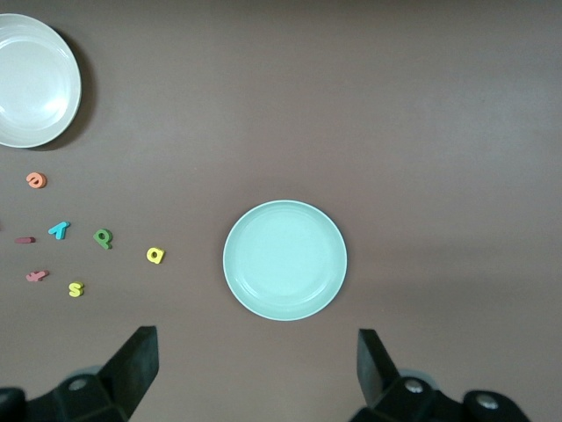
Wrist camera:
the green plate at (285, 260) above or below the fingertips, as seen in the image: Above.
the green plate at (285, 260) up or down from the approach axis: Down.
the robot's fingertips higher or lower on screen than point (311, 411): Higher.
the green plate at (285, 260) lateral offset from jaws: Right: 0.7 inches.
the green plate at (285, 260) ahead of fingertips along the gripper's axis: 15.6 inches.
